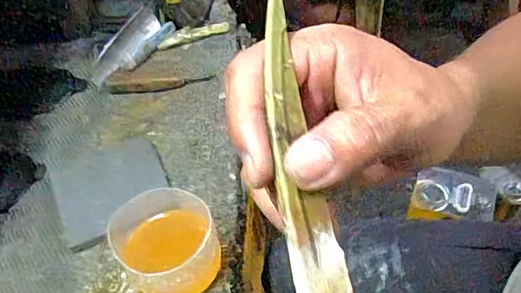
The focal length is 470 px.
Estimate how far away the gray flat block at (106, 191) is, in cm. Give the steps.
Endpoints: (58, 213), (163, 165)
Actual size ≈ 13.3 cm
Apparent size = √((163 - 58)² + (213 - 165)²) = 115 px
Distance from the camera = focal length × actual size / apparent size = 470 × 13.3 / 115 = 54.4 cm
